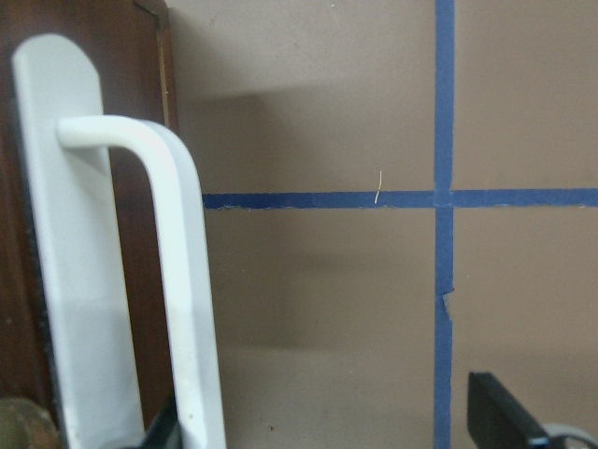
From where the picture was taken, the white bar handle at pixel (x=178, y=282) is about 0.122m away.
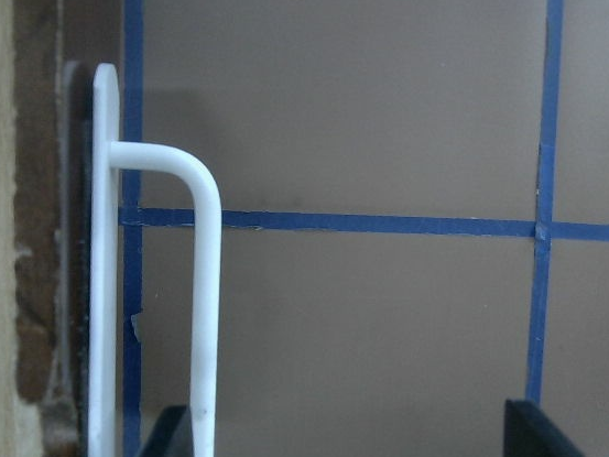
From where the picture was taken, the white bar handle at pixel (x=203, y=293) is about 0.153m away.
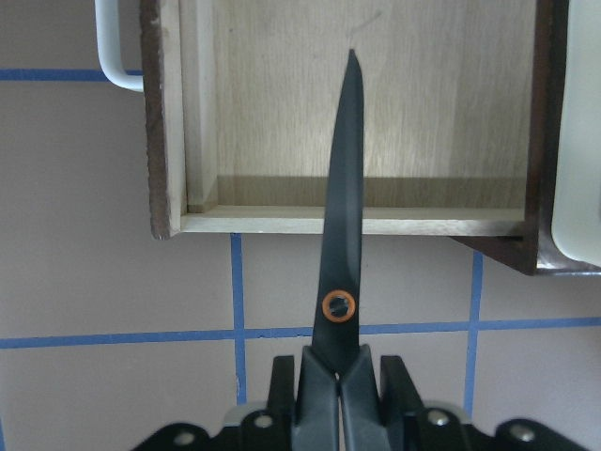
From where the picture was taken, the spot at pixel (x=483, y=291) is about 0.440m away.
